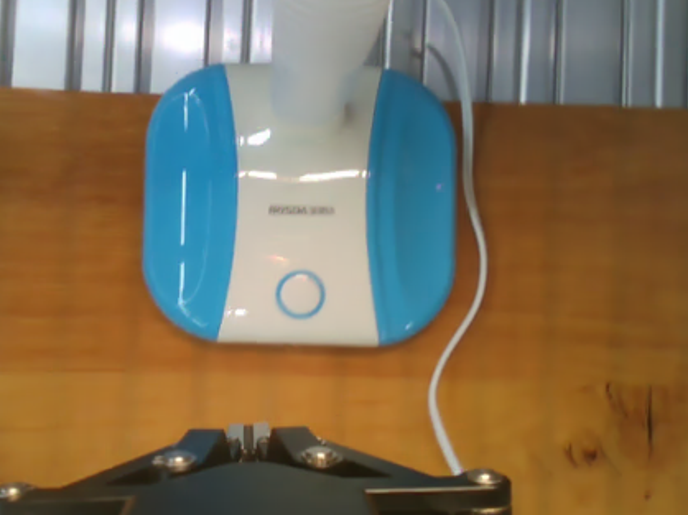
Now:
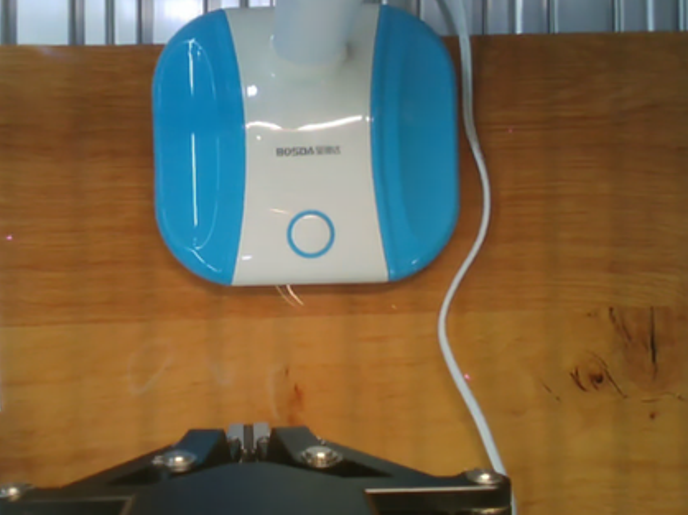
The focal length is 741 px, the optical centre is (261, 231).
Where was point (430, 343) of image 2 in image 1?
[420, 409]
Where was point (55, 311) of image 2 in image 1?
[34, 359]
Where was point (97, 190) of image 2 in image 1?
[86, 236]
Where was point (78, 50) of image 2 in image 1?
[73, 95]
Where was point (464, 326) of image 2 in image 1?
[456, 395]
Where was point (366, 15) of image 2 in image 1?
[367, 78]
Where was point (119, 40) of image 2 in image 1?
[116, 87]
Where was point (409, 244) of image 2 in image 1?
[401, 308]
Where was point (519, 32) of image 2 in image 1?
[523, 99]
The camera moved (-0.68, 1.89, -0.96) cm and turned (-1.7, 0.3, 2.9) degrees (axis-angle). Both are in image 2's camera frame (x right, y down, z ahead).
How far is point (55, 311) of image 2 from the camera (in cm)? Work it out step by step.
Match in image 1: (34, 359)
Lens distortion: small
With the camera's turn undone = (34, 359) rotated by (1.7, -0.3, -2.9) degrees = (37, 348)
Disparity in y = 348 - 311 = 37 px
Pixels from centre = 348 - 231 = 117 px
Depth = (focal length * move down - pixels from centre * move ahead) / disparity = (741 * 1.89 - 117 * (-0.96)) / 37 = (1400.49 - (-112.32)) / 37 = 1512.81 / 37 = 40.9 cm
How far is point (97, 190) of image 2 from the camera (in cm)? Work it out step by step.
Match in image 1: (86, 236)
Lens distortion: small
With the camera's turn undone = (86, 236) rotated by (1.7, -0.3, -2.9) degrees = (82, 223)
Disparity in y = 223 - 190 = 33 px
Pixels from centre = 223 - 231 = -8 px
Depth = (focal length * move down - pixels from centre * move ahead) / disparity = (741 * 1.89 - (-8) * (-0.96)) / 33 = (1400.49 - 7.68) / 33 = 1392.81 / 33 = 42.2 cm
